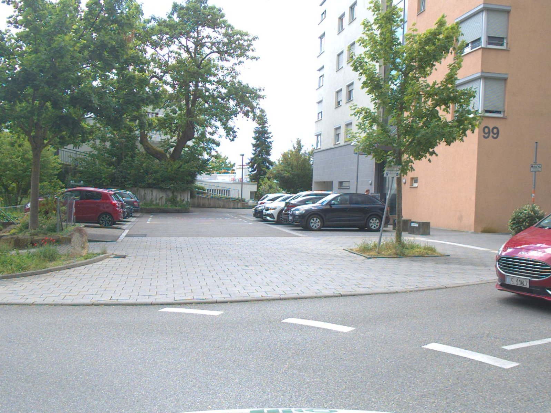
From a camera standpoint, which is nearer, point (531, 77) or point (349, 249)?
point (349, 249)

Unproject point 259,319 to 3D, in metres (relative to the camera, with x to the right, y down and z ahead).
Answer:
(-0.21, 1.44, 7.43)

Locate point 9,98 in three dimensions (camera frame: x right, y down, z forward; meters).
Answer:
(-7.14, -2.76, 14.78)

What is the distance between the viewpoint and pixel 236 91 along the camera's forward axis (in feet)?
136

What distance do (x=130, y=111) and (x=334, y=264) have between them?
848 cm

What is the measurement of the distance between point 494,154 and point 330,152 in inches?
838

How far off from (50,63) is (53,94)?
56.5 inches

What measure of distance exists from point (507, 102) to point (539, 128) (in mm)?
1870

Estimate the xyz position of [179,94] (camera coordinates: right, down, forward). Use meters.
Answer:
(-7.05, -7.88, 40.89)

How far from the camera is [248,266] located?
40.7 feet

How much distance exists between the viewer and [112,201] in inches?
875

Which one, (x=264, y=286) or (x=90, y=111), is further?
(x=90, y=111)

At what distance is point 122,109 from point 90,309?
33.4ft

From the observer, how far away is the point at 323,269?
11.8 meters

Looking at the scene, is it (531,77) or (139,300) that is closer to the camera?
(139,300)

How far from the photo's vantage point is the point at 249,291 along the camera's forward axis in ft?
30.8

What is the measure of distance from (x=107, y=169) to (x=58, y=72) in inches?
1040

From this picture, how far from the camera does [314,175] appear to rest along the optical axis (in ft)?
160

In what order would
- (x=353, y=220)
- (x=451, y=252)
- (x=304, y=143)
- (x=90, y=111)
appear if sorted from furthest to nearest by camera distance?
1. (x=304, y=143)
2. (x=353, y=220)
3. (x=90, y=111)
4. (x=451, y=252)

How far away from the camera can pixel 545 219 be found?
9.03 metres

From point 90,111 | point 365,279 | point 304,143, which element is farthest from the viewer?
point 304,143

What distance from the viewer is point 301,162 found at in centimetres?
5271

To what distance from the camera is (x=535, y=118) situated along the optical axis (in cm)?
2404
